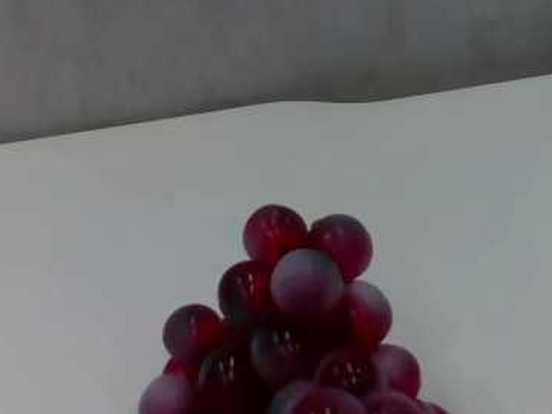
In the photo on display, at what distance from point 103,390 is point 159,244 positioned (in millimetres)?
84

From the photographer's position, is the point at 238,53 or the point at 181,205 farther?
the point at 238,53

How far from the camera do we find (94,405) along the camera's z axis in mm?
278

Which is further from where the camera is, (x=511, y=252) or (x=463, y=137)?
(x=463, y=137)

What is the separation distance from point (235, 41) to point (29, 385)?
23.4 cm

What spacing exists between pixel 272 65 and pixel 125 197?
0.125 meters

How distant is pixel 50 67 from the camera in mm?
460

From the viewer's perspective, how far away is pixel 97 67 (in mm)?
464

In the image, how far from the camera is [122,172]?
0.416 metres

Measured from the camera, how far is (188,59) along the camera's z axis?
468mm

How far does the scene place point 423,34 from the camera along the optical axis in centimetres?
48.1

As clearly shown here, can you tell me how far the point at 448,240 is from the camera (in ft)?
1.122

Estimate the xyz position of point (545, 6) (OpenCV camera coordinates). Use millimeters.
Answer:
(137, -102, 484)

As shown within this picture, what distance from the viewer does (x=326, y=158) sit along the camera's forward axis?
0.408m

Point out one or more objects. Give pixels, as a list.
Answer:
- grape (307, 402)

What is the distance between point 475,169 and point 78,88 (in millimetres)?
205

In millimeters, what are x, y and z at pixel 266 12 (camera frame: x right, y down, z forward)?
(-5, -97, 461)
